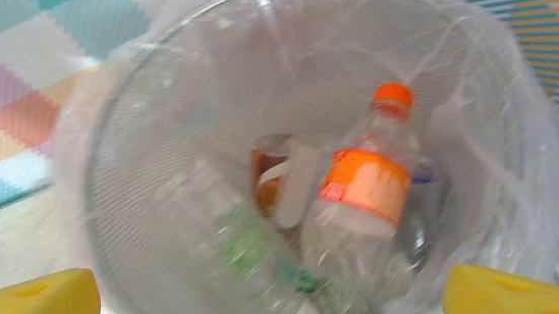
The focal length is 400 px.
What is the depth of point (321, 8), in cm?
30.7
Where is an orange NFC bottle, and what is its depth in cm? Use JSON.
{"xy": [354, 214], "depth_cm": 26.8}
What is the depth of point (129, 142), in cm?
29.4
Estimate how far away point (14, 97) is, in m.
0.496
